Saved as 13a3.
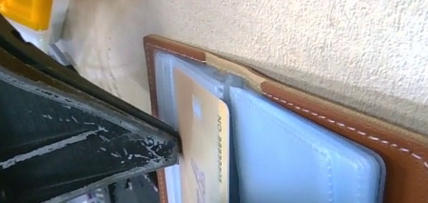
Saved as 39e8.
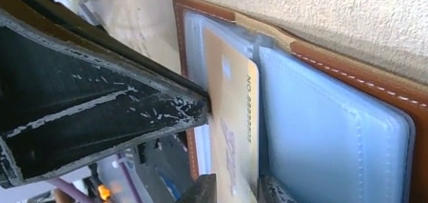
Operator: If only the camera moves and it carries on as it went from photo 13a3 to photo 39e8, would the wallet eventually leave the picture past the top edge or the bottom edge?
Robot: the top edge
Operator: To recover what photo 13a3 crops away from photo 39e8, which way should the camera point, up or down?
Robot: down
